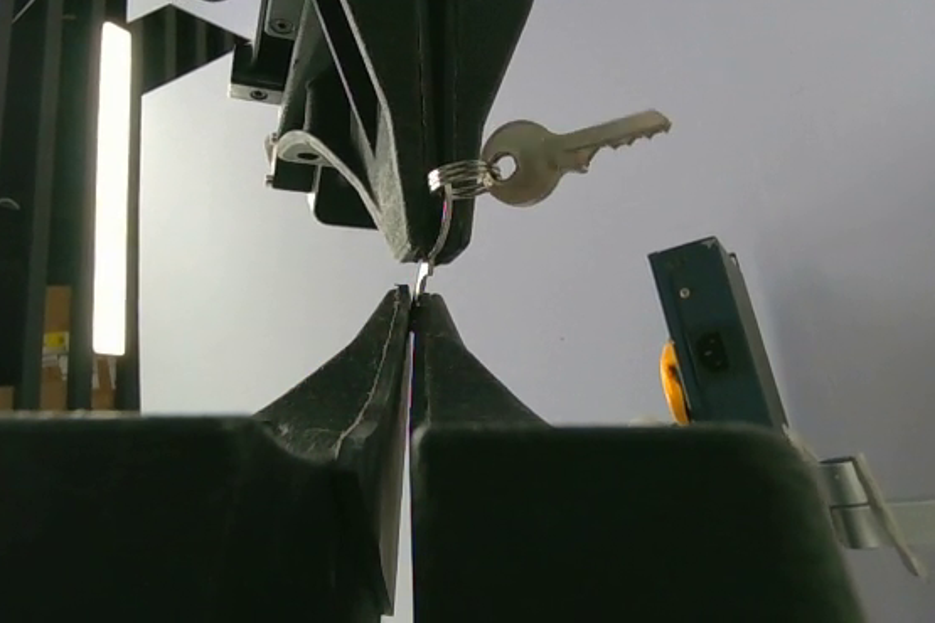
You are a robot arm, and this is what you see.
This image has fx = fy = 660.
* **the key offset left or right:** 2.5 centimeters right
